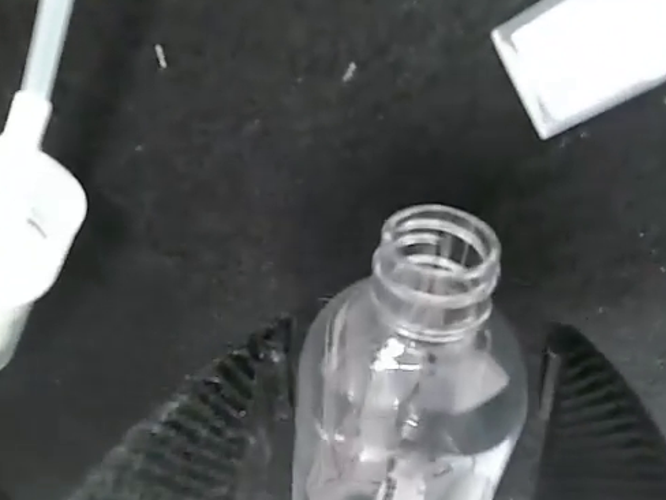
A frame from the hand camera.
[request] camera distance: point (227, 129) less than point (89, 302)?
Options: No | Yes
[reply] Yes
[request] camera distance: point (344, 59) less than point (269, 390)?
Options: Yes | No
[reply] Yes
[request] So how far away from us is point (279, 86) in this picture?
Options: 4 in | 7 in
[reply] 4 in
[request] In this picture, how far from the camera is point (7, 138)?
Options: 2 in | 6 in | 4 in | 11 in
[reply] 4 in
